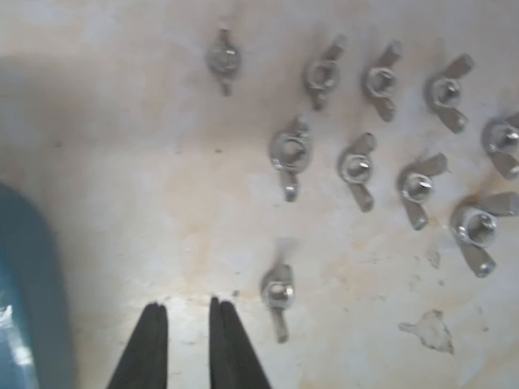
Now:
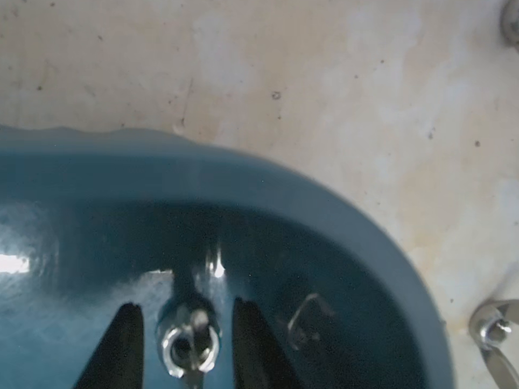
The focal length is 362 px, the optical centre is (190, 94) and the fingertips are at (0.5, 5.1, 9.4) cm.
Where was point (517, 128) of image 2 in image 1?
[250, 134]
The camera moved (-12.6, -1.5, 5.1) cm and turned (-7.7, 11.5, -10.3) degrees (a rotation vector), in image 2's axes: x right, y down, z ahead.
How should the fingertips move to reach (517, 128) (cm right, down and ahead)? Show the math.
Same point in image 1: (250, 134)
Lens distortion: small
With the camera's turn undone = (250, 134) rotated by (7.7, -11.5, 10.3) degrees = (173, 89)
Shift in x = 173 - 517 = -344 px
Pixels from centre = 173 - 190 = -17 px
Depth = (focal length * move right - pixels from centre * move ahead) / shift = (362 * (-12.6) - (-17) * 5.1) / (-344) = (-4561.2 - (-86.7)) / (-344) = -4474.5 / (-344) = 13.0 cm
Right of the camera = (x - centre x) * depth / focal length = (517 - 190) * 13.0 / 362 = 11.7 cm
Down from the camera = (y - centre y) * depth / focal length = (128 - 94) * 13.0 / 362 = 1.2 cm
Offset = (right, down, depth) - fingertips = (11.7, 1.2, 13.0) - (0.5, 5.1, 9.4) = (11.2, -3.9, 3.6) cm
Between the fingers? no
